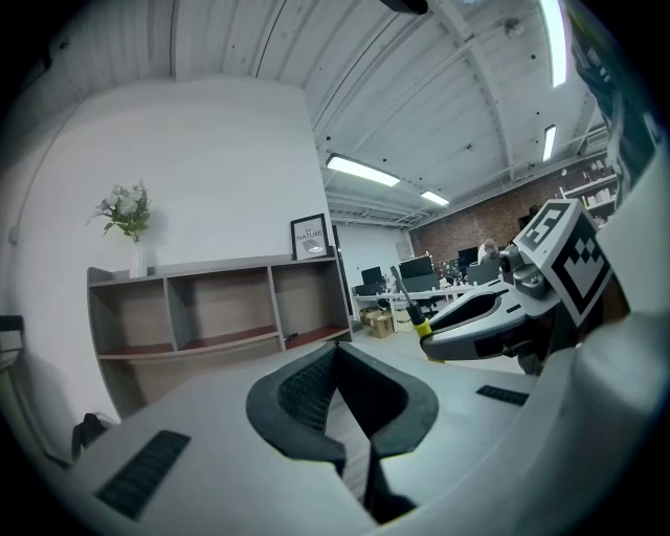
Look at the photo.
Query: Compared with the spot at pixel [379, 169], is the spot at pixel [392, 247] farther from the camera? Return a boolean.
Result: True
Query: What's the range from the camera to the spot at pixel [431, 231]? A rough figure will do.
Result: Approx. 4.7 m.
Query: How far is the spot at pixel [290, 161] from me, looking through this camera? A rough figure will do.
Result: Approx. 0.7 m.
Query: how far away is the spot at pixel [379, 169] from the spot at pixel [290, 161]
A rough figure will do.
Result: Approx. 1.6 m.
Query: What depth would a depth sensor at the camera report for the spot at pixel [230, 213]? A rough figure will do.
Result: Approx. 0.6 m.
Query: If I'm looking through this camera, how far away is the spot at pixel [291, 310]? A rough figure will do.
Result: Approx. 0.6 m.
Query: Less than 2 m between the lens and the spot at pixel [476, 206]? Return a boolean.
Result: False
